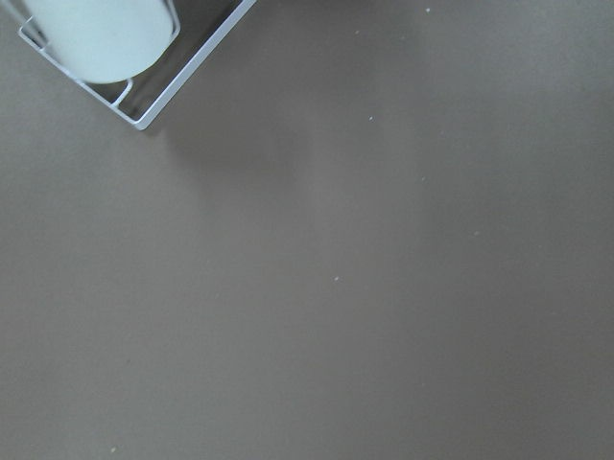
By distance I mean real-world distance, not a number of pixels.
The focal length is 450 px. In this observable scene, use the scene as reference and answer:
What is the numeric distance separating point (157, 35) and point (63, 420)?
290mm

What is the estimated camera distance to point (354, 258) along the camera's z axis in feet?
1.178

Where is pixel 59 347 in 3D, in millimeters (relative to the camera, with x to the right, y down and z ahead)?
(-193, 90, 348)

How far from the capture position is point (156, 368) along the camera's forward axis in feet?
1.134

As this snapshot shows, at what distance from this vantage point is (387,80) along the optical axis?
0.383 m

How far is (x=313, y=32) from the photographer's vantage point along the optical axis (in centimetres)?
39.0

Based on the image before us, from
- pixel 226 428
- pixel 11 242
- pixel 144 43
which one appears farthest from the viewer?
pixel 11 242

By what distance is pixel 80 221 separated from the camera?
36.4 cm

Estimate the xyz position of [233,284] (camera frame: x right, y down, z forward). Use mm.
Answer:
(-59, 41, 356)

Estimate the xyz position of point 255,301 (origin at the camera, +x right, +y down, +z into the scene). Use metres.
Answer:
(-0.041, 0.055, 0.354)

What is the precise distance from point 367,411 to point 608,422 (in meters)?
0.185

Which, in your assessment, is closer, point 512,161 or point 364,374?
point 364,374

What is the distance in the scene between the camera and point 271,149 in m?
0.373

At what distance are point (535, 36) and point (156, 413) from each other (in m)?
0.445

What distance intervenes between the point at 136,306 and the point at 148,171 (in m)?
0.111

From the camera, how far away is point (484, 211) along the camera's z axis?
36.5cm

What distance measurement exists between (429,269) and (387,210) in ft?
0.192

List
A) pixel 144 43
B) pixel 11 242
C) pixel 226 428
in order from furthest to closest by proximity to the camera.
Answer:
pixel 11 242
pixel 226 428
pixel 144 43

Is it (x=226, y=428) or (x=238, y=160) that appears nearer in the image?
(x=226, y=428)

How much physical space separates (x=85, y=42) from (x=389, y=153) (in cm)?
23.3

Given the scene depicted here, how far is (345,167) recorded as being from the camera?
1.217 feet

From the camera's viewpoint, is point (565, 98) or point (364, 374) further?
point (565, 98)

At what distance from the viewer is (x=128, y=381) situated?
34.4 centimetres
